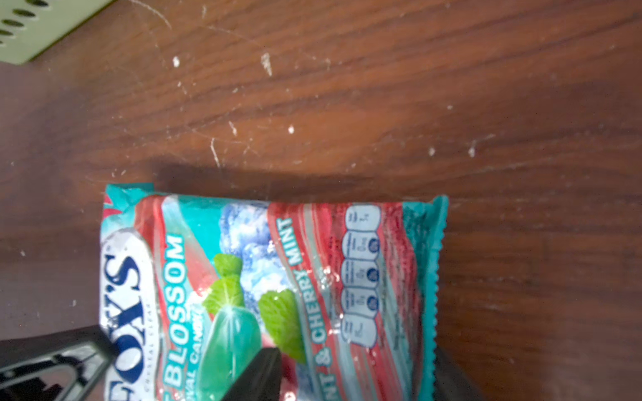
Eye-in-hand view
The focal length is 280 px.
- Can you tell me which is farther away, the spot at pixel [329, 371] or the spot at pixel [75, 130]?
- the spot at pixel [75, 130]
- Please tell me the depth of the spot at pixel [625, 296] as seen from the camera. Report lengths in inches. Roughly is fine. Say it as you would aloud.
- three inches
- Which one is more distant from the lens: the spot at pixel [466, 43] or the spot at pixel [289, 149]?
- the spot at pixel [289, 149]
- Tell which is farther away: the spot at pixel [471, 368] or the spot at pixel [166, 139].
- the spot at pixel [166, 139]
